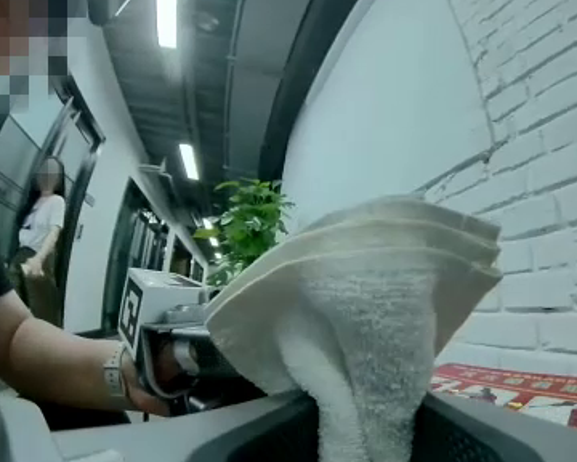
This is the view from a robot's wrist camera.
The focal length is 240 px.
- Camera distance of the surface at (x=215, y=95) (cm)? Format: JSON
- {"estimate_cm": 310.3}
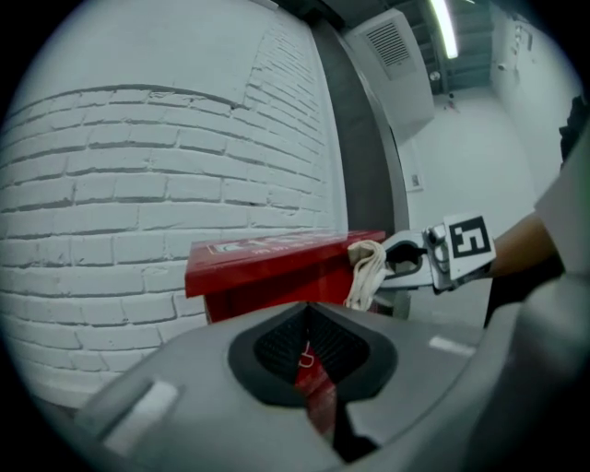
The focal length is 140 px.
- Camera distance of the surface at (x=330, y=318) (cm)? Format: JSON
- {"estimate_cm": 7.4}
